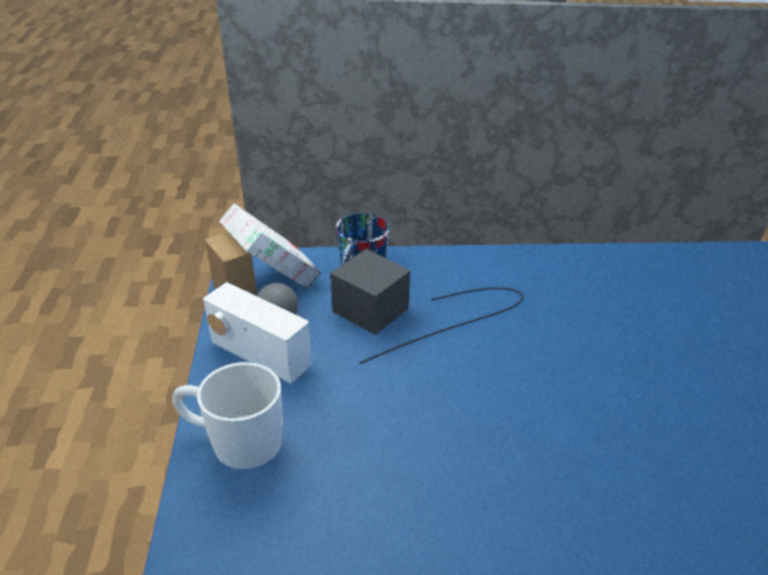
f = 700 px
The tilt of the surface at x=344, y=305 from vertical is 0°.
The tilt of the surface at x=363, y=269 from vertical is 90°.
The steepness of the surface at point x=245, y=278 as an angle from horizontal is 90°.
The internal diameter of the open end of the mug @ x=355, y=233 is 0.075 metres.
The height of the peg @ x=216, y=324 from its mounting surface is 0.007 metres.
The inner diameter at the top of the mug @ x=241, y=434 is 0.080 metres.
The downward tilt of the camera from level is 37°.
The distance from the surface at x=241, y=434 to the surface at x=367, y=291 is 0.267 metres.
